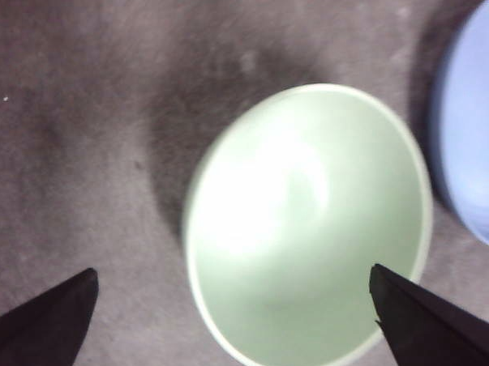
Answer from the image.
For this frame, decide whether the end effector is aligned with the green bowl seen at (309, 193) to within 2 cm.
no
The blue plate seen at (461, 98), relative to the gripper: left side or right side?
right
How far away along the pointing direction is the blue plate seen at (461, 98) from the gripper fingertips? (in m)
0.174
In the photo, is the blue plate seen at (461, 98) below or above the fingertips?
above
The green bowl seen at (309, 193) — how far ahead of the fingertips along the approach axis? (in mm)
104
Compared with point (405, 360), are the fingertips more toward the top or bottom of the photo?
top
